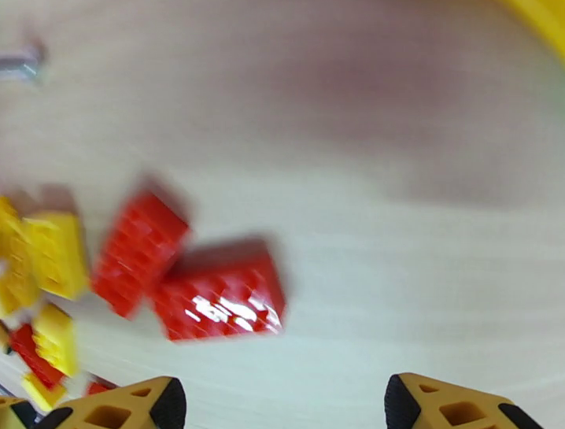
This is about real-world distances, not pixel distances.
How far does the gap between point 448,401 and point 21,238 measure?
240mm

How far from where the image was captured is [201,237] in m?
0.16

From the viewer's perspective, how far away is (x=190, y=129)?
146mm

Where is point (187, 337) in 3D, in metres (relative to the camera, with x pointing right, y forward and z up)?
(-0.048, 0.154, -0.062)

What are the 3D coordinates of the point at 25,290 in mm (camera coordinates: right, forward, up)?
(-186, 177, -52)

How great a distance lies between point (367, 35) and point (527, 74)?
0.08 metres

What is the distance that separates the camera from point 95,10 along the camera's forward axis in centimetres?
13.6

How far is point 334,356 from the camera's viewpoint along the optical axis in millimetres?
166

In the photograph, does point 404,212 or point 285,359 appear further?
point 285,359

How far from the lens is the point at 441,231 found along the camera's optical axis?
13.8cm

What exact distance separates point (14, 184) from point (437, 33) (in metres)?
0.28

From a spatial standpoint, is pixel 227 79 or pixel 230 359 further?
pixel 230 359

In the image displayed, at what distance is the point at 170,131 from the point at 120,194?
0.05 meters

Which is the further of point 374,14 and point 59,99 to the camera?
point 59,99

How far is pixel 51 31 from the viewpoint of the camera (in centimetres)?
14.3

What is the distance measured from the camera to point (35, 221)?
15.5cm

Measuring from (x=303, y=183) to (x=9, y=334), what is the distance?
0.35 metres

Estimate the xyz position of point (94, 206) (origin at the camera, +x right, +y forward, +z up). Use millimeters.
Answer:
(-108, 168, 6)

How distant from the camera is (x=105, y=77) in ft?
0.48

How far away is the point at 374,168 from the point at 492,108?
64mm

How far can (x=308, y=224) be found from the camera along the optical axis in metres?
0.15
